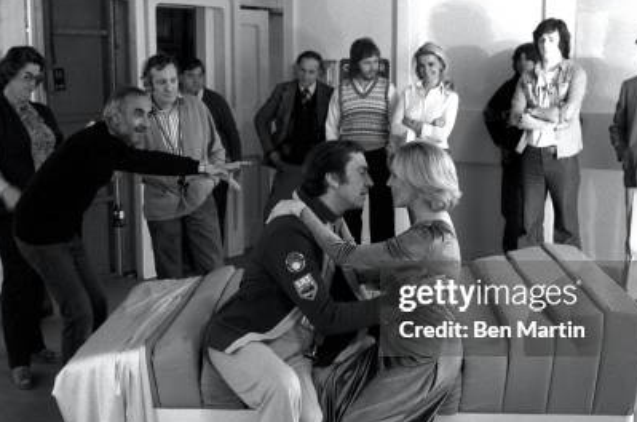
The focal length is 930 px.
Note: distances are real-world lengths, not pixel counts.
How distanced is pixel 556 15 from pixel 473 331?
3.70 metres

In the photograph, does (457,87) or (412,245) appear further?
(457,87)

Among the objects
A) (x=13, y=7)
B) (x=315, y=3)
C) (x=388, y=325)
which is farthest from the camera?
(x=315, y=3)

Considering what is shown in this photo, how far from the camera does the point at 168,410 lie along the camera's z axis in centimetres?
331

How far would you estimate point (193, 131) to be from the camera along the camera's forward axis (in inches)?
204

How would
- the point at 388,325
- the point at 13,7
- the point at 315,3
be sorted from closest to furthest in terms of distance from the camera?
the point at 388,325 < the point at 13,7 < the point at 315,3

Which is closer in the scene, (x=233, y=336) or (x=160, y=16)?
(x=233, y=336)

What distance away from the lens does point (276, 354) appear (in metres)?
3.23

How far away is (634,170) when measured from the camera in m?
5.80

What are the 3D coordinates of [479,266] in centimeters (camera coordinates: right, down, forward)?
(70, 24, 404)

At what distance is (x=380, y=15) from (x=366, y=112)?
45.0 inches

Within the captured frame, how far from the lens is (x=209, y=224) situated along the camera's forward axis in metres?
5.03

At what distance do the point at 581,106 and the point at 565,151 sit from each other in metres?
0.53

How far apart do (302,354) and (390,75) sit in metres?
3.95

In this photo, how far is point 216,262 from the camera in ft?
16.6

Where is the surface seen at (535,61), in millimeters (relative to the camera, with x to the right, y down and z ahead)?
(1388, -955, 5958)

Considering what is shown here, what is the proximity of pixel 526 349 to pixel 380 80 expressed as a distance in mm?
3247

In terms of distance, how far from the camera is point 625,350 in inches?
125

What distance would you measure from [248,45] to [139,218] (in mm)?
1847

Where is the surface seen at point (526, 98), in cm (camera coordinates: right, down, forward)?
(132, -72, 595)

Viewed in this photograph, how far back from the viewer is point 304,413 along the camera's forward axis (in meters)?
3.09

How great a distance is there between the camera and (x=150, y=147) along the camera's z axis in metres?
5.03
